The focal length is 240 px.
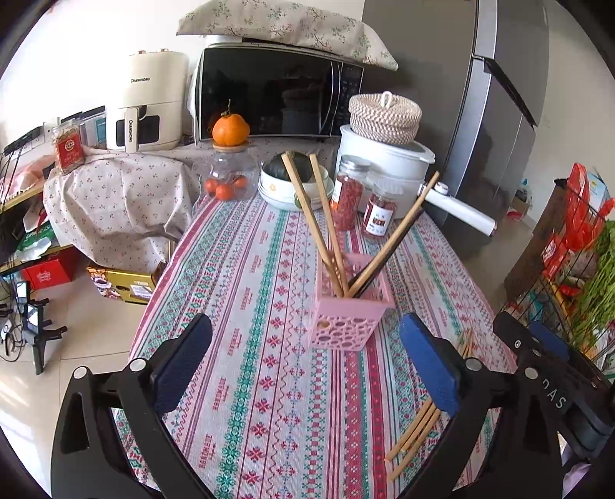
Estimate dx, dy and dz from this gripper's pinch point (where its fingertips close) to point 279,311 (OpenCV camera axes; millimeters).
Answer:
(-38, 48, 186)

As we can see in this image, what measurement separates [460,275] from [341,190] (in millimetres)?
307

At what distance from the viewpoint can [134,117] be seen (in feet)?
1.225

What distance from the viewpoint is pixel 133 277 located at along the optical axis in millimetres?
531

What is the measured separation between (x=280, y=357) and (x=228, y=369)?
0.212 ft

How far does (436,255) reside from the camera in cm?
46.8

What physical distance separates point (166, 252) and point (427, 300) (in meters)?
0.647

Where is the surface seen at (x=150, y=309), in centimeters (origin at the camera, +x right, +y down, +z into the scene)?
(-22.4, 8.4, 27.8)

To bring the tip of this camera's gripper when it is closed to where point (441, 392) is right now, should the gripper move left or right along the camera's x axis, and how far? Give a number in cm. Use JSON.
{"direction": "right", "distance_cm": 5.1}

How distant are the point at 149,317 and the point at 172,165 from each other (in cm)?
41.0

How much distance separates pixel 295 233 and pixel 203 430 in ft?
1.210

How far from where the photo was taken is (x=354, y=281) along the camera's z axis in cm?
27.5

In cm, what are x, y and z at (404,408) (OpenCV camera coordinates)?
(11.5, 18.6, 21.6)

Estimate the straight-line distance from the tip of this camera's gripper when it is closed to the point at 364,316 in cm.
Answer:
12.3

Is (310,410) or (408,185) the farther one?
(408,185)

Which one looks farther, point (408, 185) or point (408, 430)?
point (408, 185)

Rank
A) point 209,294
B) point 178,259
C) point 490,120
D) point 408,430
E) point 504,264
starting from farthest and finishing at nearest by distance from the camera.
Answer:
1. point 504,264
2. point 490,120
3. point 178,259
4. point 209,294
5. point 408,430

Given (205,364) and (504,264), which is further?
(504,264)

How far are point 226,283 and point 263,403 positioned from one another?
0.612 ft

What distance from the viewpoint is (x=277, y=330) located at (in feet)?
0.957

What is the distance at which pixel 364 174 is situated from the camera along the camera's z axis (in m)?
0.414

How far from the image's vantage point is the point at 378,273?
25.1 cm

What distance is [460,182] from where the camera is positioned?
0.552 metres

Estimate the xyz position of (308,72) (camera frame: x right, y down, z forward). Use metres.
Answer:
(0.004, -0.468, 0.494)

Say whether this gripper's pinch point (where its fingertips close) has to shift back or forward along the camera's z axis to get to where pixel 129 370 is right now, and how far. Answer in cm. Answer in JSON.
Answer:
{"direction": "back", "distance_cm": 7.2}

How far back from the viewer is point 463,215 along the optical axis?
45.5 centimetres

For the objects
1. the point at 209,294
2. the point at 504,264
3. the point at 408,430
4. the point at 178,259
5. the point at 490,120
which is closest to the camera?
the point at 408,430
